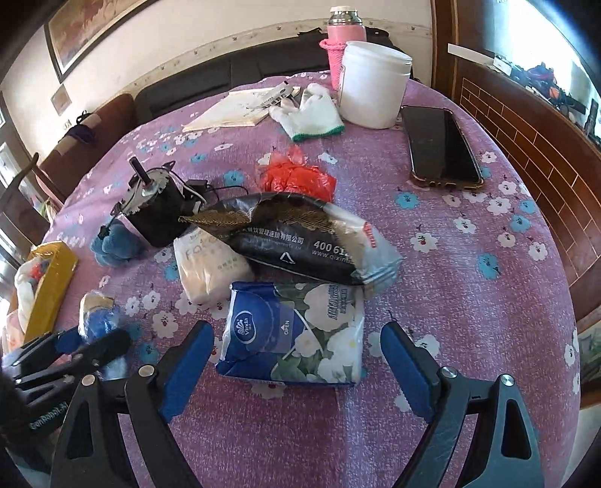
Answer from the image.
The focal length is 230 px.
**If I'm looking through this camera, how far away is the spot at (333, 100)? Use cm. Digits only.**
23.9

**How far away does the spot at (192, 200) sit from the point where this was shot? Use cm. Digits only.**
19.6

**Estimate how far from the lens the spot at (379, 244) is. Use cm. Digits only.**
10.8

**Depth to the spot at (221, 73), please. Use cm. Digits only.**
101.0

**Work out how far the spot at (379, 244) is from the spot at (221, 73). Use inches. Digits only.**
60.2

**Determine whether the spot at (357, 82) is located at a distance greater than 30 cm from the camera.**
No

